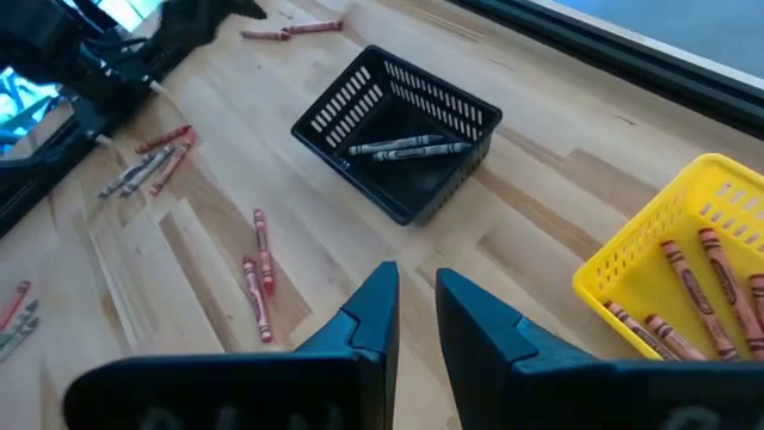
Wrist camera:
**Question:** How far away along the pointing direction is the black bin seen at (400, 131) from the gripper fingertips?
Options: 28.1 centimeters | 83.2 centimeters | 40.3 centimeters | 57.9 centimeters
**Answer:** 28.1 centimeters

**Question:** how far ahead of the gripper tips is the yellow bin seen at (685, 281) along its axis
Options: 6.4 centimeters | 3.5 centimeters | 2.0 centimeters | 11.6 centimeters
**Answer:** 11.6 centimeters

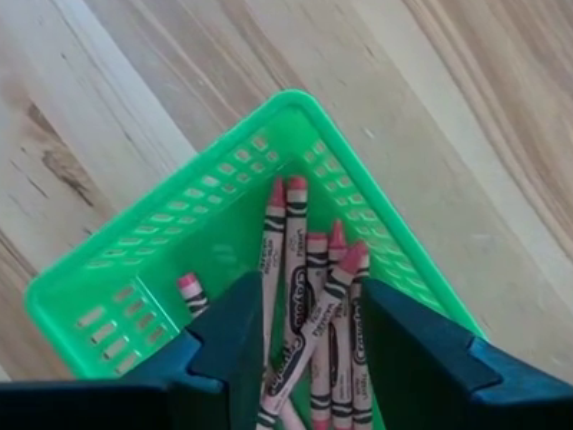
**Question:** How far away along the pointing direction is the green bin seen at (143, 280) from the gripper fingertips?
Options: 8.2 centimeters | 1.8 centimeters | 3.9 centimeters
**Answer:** 8.2 centimeters

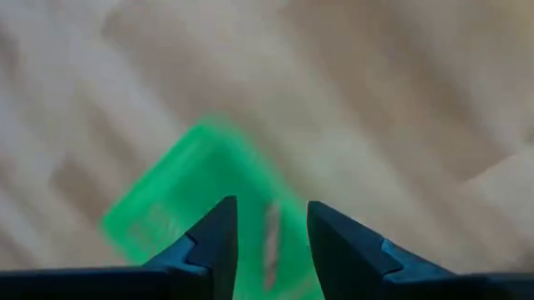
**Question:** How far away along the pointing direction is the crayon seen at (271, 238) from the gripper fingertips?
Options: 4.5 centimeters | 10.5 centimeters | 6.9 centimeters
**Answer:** 10.5 centimeters

